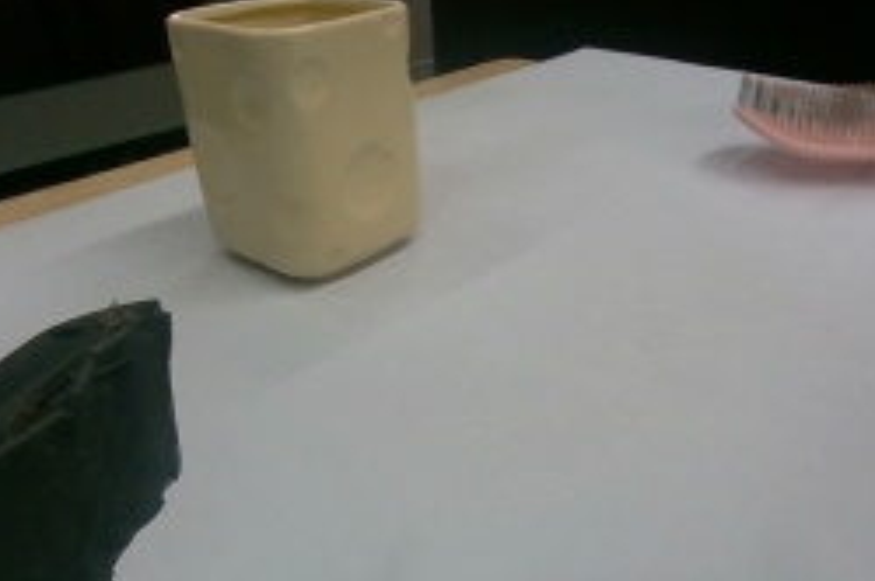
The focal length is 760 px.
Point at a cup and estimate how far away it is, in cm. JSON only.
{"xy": [299, 131], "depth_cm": 29.9}
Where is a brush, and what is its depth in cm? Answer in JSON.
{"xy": [855, 117], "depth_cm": 43.6}
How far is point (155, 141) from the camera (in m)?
1.889
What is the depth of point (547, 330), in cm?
30.4
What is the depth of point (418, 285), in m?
0.339
